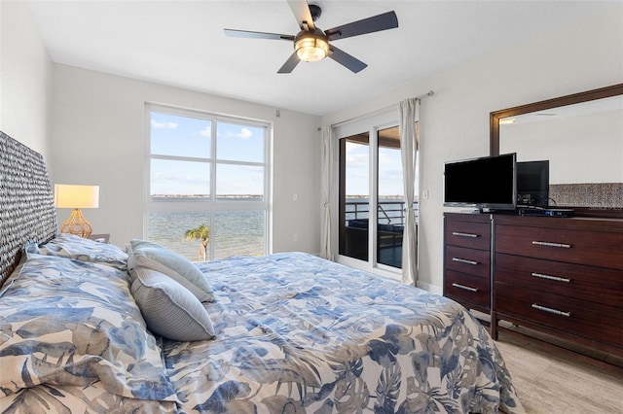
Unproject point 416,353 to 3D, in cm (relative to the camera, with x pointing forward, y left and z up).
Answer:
(123, -44, -61)

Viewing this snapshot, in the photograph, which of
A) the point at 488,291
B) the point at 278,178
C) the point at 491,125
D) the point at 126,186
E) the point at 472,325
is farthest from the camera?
the point at 278,178

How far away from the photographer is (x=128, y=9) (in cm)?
231

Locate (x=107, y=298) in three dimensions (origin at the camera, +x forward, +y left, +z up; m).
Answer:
(0.97, 0.67, -0.30)

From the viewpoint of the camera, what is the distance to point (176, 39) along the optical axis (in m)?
2.73

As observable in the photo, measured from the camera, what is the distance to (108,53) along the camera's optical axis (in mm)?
3021

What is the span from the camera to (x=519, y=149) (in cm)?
273

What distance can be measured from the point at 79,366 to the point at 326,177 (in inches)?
176

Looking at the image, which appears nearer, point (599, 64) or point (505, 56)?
point (599, 64)

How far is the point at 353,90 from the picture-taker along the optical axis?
400cm

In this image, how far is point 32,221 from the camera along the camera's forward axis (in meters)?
1.48

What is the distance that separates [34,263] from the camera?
107 centimetres

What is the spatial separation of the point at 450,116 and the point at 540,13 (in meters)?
1.15

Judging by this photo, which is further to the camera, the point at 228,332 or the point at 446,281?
the point at 446,281

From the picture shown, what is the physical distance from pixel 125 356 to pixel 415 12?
2.80m

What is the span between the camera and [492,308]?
2404 mm

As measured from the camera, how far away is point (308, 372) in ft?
3.21

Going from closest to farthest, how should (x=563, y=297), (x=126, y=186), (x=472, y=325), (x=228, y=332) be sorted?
1. (x=228, y=332)
2. (x=472, y=325)
3. (x=563, y=297)
4. (x=126, y=186)

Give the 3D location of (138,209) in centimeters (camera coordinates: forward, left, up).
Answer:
(374, 220, -3)

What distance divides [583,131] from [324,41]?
87.2 inches

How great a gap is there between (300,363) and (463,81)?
336cm

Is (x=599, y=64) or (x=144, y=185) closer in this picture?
(x=599, y=64)

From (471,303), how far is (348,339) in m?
1.93
